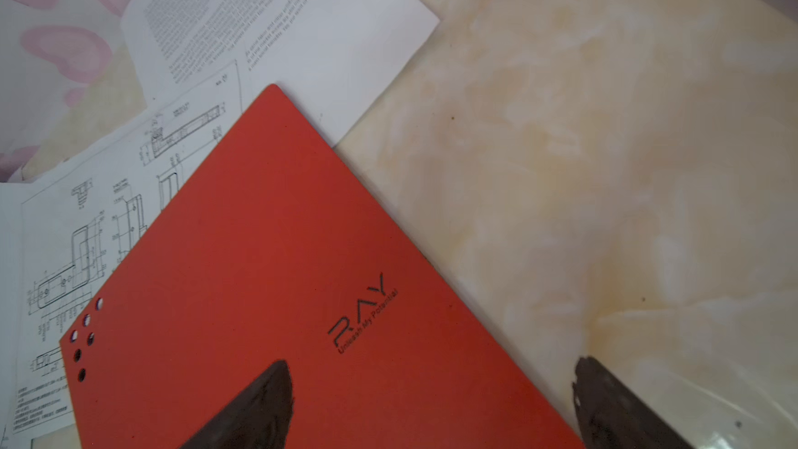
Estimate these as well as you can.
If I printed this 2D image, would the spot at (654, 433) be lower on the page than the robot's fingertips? Yes.
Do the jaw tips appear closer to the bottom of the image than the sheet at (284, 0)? Yes.
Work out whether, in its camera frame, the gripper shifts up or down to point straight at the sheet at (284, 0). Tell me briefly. Move the hand up.
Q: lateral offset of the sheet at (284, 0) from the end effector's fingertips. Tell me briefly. 10.6 centimeters to the left, roughly.
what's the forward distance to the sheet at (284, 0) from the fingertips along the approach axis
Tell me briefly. 20.4 centimeters along the approach axis.
